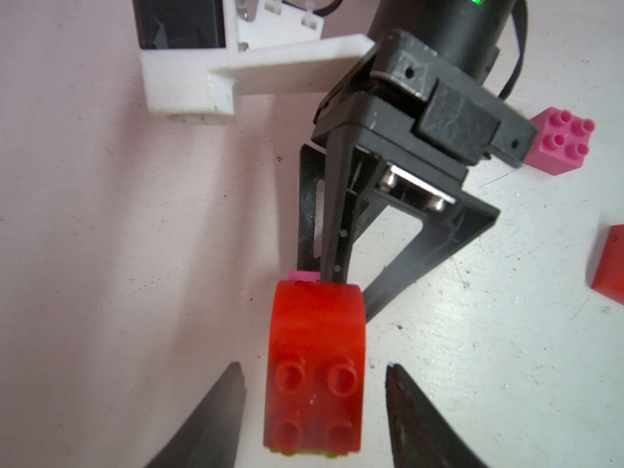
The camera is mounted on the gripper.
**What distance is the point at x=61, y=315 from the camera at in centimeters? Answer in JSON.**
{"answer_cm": 17.7}

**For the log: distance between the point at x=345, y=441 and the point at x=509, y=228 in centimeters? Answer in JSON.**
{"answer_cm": 18.5}

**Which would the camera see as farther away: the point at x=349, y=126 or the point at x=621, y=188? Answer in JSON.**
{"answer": "point at x=621, y=188"}

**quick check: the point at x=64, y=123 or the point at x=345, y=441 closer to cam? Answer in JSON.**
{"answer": "point at x=345, y=441"}

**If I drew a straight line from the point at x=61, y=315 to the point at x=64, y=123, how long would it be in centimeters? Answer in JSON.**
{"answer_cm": 12.7}

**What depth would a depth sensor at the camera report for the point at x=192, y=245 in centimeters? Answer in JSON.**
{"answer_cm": 18.2}

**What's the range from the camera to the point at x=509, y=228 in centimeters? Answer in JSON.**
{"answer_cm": 18.8}

